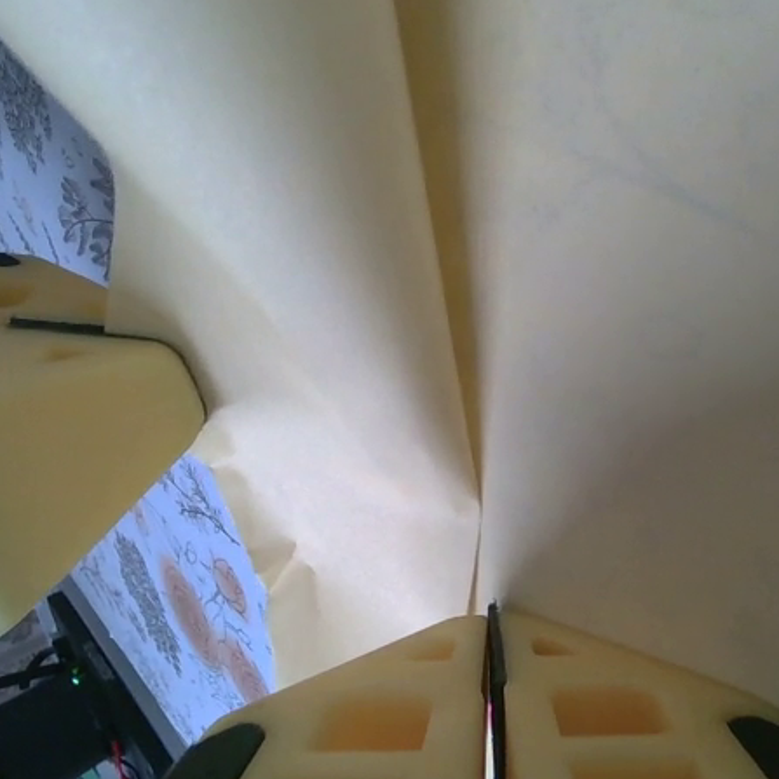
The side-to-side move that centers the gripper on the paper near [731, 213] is 1.8 centimetres to the right.
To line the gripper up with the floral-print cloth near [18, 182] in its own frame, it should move 14.7 centimetres to the left and 4.1 centimetres up.
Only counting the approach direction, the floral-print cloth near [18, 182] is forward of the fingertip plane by 15.0 centimetres.
